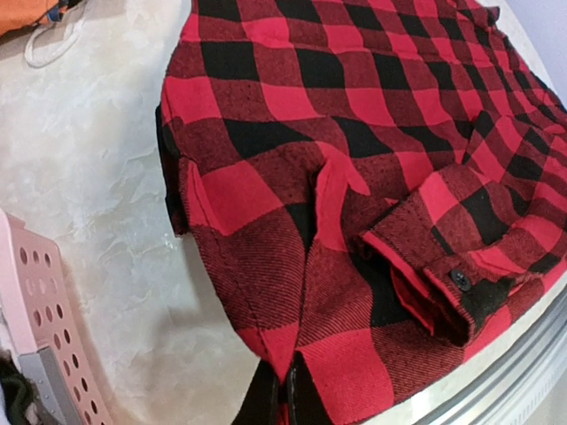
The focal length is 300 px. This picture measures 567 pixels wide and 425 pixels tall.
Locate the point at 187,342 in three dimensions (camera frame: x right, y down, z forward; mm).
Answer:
(-58, 83, 168)

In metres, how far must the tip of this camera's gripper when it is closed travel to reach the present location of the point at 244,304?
0.03

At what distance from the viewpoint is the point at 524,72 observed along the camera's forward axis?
1.184 feet

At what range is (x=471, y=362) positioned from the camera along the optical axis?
8.93 inches

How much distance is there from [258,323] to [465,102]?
0.33 meters

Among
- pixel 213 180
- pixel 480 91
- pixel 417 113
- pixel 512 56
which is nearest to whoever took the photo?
pixel 213 180

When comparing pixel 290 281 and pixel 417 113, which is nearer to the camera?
pixel 290 281

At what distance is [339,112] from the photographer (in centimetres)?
22.5

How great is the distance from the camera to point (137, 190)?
178 millimetres

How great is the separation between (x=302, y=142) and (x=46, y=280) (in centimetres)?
16.9

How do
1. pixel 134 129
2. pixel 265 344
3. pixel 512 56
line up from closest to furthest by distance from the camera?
pixel 265 344
pixel 134 129
pixel 512 56

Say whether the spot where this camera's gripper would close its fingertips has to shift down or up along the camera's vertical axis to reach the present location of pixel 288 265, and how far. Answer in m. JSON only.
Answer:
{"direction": "up", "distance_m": 0.032}

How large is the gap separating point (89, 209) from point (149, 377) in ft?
0.37

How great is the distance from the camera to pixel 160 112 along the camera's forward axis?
186 millimetres

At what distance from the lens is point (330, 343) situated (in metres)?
0.10

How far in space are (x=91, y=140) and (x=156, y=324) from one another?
0.13 m

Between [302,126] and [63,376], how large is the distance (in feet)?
0.68

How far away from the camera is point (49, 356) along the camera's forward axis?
0.310 feet

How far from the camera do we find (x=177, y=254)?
17.8 centimetres

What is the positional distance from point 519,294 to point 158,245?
0.21 m

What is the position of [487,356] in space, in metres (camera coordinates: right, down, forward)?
(0.213, 0.154, 0.235)

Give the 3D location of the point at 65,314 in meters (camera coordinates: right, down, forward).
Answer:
(-0.124, 0.061, 0.134)

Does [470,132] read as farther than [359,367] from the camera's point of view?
Yes

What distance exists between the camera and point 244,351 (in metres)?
0.18

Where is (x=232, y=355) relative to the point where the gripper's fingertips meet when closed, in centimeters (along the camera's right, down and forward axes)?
(-3.1, 4.1, 8.1)

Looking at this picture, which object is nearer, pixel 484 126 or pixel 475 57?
pixel 484 126

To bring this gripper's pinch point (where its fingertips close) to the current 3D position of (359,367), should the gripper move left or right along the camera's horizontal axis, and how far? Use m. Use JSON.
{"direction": "right", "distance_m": 0.028}
